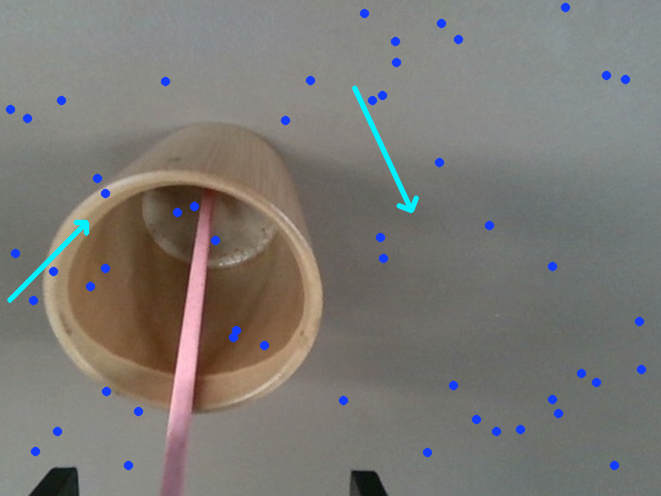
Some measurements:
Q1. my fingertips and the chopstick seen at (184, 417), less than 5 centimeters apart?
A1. yes

